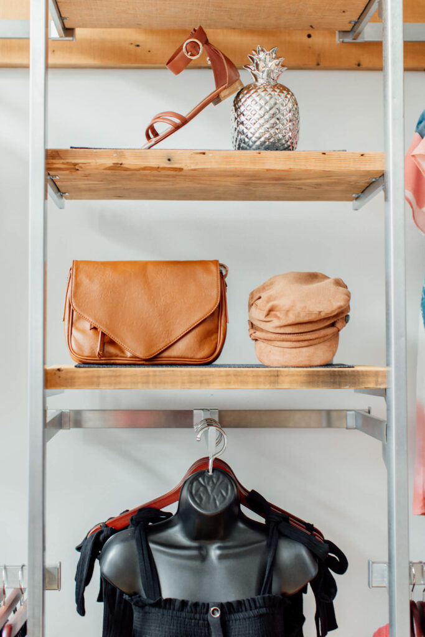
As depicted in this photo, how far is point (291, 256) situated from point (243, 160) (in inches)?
16.6

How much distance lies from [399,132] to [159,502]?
850 mm

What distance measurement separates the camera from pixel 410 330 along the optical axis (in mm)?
1333

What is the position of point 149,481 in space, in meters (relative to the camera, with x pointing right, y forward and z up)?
(-0.16, 1.30, -0.42)

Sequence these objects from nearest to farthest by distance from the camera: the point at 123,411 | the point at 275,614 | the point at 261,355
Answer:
the point at 275,614 < the point at 261,355 < the point at 123,411

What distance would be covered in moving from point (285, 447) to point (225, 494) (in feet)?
1.46

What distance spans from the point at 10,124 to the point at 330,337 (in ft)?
3.24

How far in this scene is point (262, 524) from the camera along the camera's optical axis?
3.10 feet

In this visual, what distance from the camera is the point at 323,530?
4.27 ft

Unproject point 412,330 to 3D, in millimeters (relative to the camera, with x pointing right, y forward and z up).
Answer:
(527, 1334, -32)

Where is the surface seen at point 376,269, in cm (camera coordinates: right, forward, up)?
(43, 133, 13)

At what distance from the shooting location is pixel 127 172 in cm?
98

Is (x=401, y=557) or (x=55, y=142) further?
(x=55, y=142)

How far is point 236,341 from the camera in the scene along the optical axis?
131 centimetres

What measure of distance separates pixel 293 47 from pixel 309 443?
1030 millimetres

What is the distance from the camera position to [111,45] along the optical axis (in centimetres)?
131

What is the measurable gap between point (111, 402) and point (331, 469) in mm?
597

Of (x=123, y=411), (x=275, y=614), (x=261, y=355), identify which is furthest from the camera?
(x=123, y=411)

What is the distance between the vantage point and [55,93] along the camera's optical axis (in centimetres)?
132

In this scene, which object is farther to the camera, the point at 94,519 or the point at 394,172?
the point at 94,519

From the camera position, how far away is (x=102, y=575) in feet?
2.93

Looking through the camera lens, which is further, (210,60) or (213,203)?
(213,203)

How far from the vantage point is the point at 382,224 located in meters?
1.34
